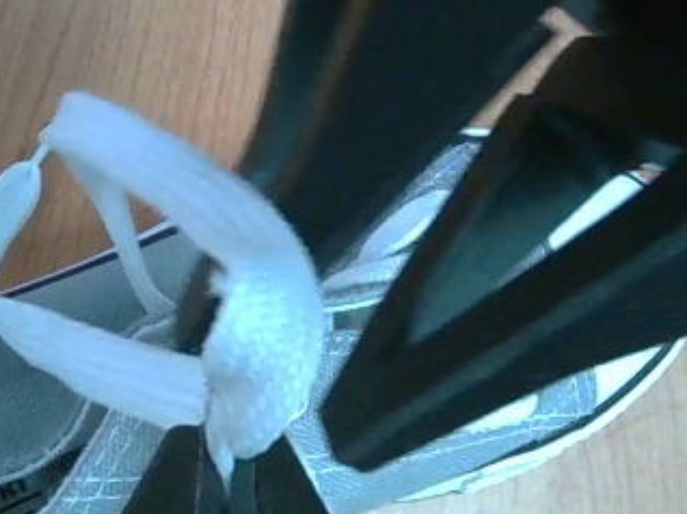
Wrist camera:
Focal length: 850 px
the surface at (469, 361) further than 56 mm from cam Yes.
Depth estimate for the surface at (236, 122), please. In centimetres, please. 23.4 cm, roughly.
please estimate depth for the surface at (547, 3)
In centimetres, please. Close to 8.0 cm.
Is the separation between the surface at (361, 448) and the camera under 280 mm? Yes.
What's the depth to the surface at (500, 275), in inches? About 5.3 in.
